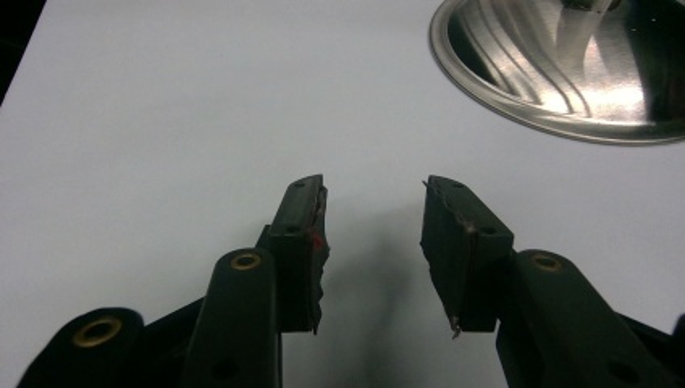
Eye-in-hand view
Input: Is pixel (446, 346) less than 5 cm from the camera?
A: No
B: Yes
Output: A
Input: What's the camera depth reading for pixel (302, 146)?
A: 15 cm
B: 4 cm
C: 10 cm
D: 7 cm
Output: A
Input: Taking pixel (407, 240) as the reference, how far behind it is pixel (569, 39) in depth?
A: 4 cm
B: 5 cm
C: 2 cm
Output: B
